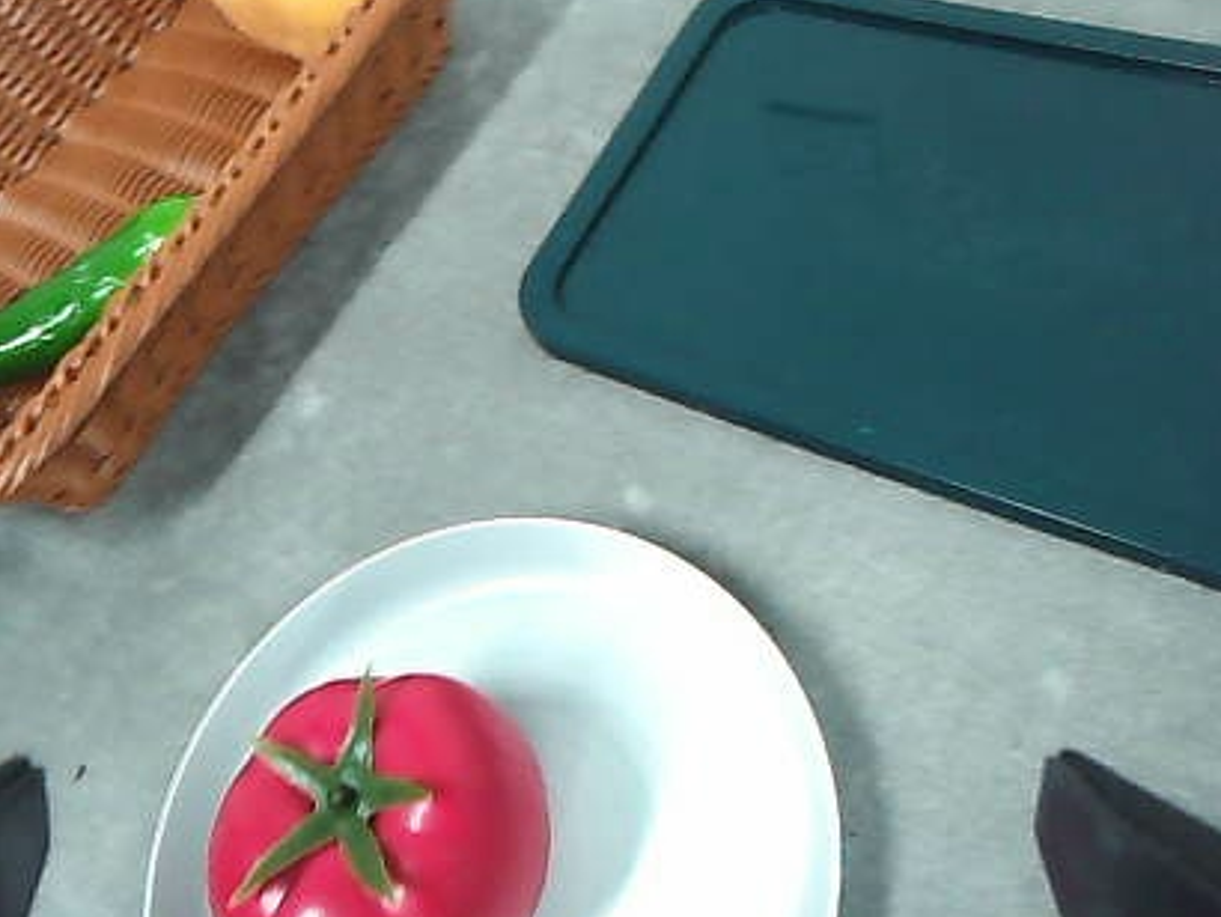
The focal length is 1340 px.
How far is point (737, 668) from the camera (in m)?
0.344
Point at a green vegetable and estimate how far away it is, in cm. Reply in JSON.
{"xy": [37, 328], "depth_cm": 45.6}
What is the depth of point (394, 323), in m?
0.454
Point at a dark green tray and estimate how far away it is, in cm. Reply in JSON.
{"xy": [1124, 293], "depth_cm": 36.8}
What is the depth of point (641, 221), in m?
0.435
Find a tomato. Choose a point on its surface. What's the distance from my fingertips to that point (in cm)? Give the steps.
Where the fingertips would meet: at (552, 797), depth ≈ 12.3 cm
Tomato: at (382, 829), depth ≈ 30.1 cm
Forward = object depth − fingertip depth = 30.1 − 12.3 = 17.8 cm
Right of the fingertips ≈ -3.7 cm
Down from the fingertips ≈ 5.0 cm
Distance = √(forward² + right² + down²) = √(17.8² + (-3.7)² + 5.0²) = 18.9 cm
